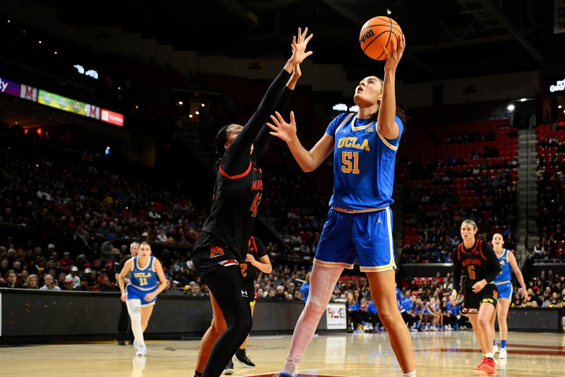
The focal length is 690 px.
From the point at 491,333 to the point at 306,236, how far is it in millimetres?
26693

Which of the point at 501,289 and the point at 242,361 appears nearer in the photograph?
the point at 242,361

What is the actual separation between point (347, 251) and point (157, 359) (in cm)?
632

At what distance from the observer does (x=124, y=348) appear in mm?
13304

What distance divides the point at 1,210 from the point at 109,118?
12.4 m

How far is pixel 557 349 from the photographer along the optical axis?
48.5ft

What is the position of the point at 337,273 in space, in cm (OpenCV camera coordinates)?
(42, 64, 521)

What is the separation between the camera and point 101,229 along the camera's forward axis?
24.9m

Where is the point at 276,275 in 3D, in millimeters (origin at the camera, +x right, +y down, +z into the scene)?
(-222, 3421, 27167)

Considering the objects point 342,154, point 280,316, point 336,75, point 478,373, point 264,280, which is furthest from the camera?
point 336,75

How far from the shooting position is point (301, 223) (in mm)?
36972

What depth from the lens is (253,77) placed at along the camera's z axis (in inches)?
1672

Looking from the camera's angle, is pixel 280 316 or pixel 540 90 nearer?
pixel 280 316

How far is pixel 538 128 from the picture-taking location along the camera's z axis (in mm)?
39369

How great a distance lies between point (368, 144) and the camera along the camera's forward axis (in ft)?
17.0

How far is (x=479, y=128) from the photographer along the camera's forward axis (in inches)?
1640

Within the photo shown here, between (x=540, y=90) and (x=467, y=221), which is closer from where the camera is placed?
(x=467, y=221)

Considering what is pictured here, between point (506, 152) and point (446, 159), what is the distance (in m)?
3.44

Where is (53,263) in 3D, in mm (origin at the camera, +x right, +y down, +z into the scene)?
(-5961, 1942, 18149)

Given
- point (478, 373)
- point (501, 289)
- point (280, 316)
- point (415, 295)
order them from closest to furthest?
1. point (478, 373)
2. point (501, 289)
3. point (280, 316)
4. point (415, 295)

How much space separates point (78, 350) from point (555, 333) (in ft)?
61.3

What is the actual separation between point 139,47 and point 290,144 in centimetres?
3627

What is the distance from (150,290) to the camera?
1225cm
